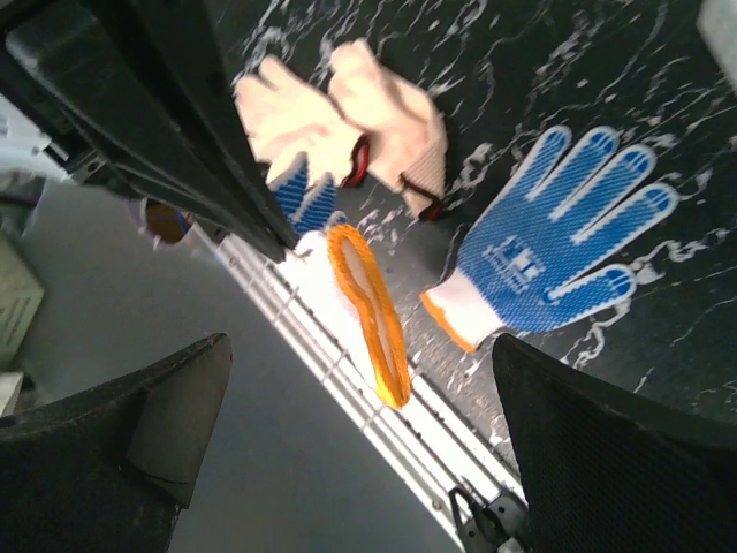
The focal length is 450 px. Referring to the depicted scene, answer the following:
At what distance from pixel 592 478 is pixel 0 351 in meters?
0.91

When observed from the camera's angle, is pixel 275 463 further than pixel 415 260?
Yes

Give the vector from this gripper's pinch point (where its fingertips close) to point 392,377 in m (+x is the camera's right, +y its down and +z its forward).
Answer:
(0.011, 0.016, 0.020)

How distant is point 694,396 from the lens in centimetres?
35.3

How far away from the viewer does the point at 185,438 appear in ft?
0.36

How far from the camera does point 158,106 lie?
0.15 m

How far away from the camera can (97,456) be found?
0.245 feet

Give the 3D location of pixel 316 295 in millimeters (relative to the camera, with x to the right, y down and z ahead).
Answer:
(-22, 6, 187)

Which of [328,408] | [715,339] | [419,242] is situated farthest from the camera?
[328,408]

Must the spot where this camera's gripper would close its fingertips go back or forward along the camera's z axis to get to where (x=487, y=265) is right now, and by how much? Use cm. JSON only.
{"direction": "forward", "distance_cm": 26.4}

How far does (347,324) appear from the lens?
166mm

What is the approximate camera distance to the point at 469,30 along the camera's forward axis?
1.399 ft

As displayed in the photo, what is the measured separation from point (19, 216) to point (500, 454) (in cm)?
82.4

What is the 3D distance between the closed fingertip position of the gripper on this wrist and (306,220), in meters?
0.09

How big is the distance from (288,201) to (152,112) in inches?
3.34

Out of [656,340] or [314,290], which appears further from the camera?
[656,340]

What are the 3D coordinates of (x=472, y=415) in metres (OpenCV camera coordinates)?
(0.099, 0.128, 0.430)

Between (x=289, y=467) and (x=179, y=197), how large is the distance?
1.341 ft

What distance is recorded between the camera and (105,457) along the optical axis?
0.08 meters

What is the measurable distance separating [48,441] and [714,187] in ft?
1.42

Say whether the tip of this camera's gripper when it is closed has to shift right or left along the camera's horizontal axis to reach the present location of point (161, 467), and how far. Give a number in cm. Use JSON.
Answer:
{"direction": "left", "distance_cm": 4.3}

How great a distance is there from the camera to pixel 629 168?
36.7cm

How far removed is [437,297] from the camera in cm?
43.1

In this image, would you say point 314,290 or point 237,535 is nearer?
point 314,290

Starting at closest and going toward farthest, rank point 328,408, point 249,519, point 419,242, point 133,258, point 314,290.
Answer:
point 314,290
point 419,242
point 328,408
point 249,519
point 133,258

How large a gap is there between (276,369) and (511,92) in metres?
0.38

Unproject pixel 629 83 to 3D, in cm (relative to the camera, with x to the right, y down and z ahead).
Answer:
(21.5, -16.4, 37.0)
